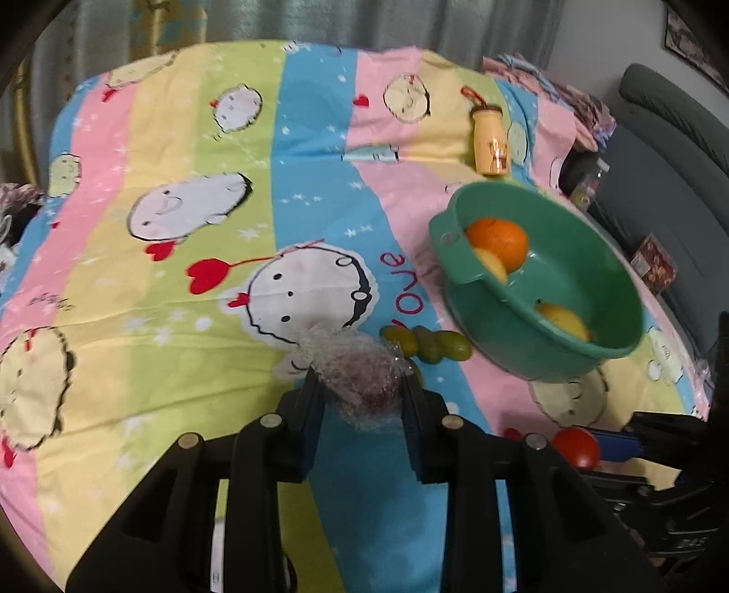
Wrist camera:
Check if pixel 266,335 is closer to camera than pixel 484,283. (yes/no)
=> No
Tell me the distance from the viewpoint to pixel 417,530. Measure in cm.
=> 11.5
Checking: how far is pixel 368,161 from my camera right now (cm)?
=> 41.4
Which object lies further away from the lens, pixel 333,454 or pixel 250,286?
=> pixel 250,286
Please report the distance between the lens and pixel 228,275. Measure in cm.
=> 21.4
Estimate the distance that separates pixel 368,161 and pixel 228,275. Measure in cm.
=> 30.8
